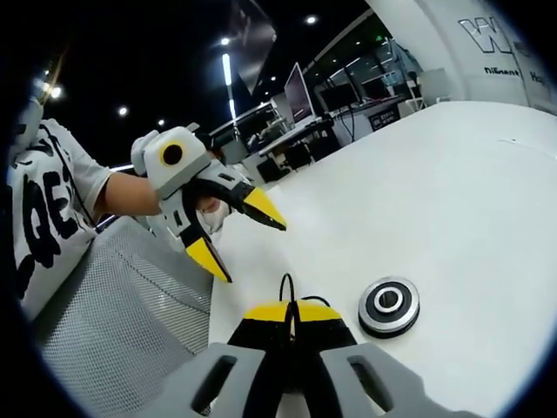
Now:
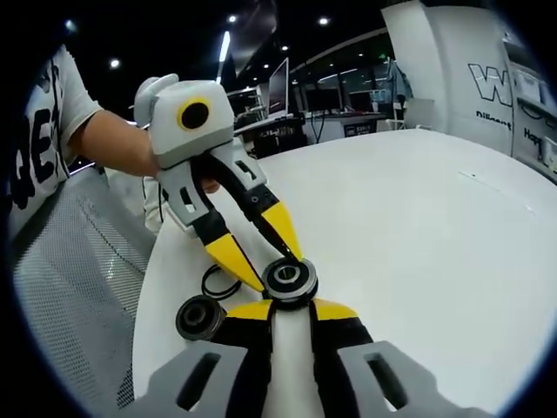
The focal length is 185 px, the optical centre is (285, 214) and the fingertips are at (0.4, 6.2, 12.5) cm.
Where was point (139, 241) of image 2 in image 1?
[192, 278]
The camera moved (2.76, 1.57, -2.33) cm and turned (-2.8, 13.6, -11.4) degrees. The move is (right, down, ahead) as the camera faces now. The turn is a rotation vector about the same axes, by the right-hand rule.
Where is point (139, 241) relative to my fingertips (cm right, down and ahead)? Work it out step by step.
In image 1: (192, 278)
Lens distortion: too large to triangulate
Depth by eye: about 23.1 cm
Right of the camera: about -23.9 cm
Down from the camera: about 4.5 cm
Offset = (right, down, depth) - fingertips = (-23.9, 4.5, 23.1) - (0.4, 6.2, 12.5) = (-24.3, -1.7, 10.6) cm
Between the fingers? no
